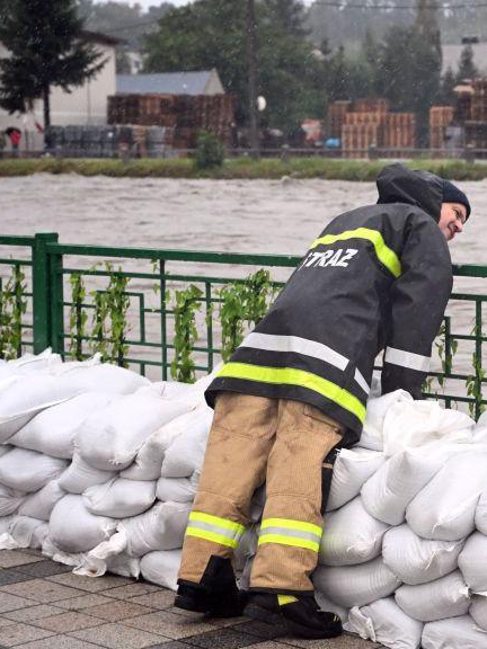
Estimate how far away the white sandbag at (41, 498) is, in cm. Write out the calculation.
Endpoints: (56, 479), (31, 518)
True size ≈ 18.1 cm
Size in pixels = √((56 - 31)² + (518 - 479)²) = 46 px
Focal length ≈ 1340 px
Distance from the camera = focal length × true size / size in pixels = 1340 × 18.1 / 46 = 527.3 cm
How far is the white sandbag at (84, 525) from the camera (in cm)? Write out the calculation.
Endpoints: (56, 502), (105, 539)
True size ≈ 23.4 cm
Size in pixels = √((105 - 56)² + (539 - 502)²) = 61 px
Distance from the camera = focal length × true size / size in pixels = 1340 × 23.4 / 61 = 514.0 cm
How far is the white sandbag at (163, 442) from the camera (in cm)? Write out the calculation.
Endpoints: (125, 478), (211, 411)
True size ≈ 40.4 cm
Size in pixels = √((211 - 125)² + (478 - 411)²) = 109 px
Distance from the camera = focal length × true size / size in pixels = 1340 × 40.4 / 109 = 496.7 cm
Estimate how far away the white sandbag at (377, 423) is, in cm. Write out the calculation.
Endpoints: (400, 390), (365, 447)
True size ≈ 23.7 cm
Size in pixels = √((400 - 365)² + (447 - 390)²) = 67 px
Distance from the camera = focal length × true size / size in pixels = 1340 × 23.7 / 67 = 474.0 cm
